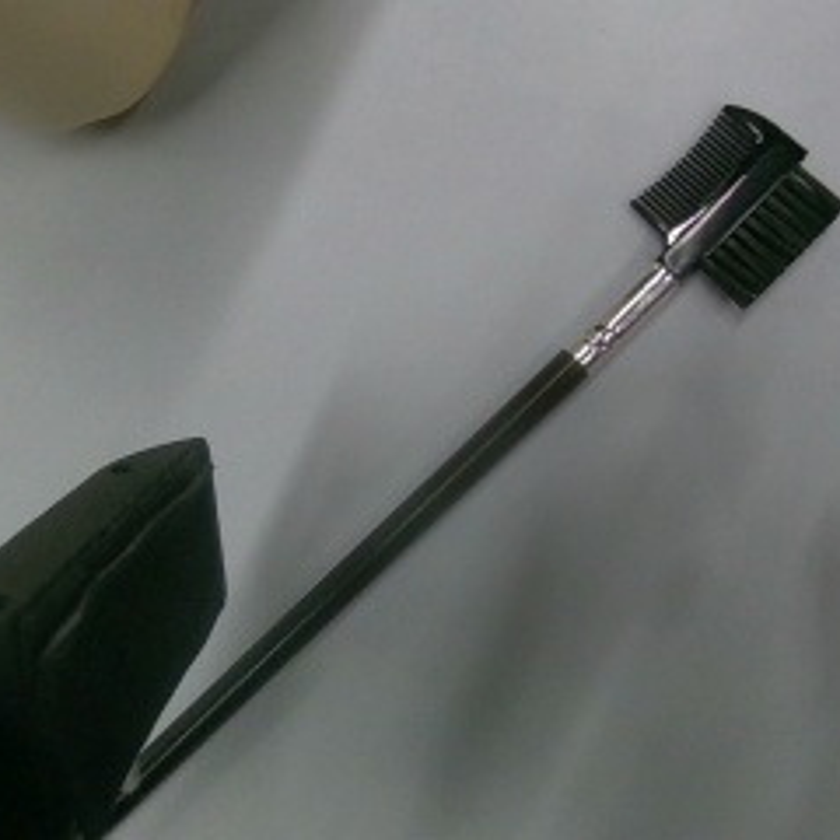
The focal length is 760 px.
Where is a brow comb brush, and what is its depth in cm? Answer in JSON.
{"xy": [740, 208], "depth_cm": 12.3}
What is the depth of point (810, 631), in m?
0.124
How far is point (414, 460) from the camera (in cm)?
12.5
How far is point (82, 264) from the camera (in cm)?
12.5
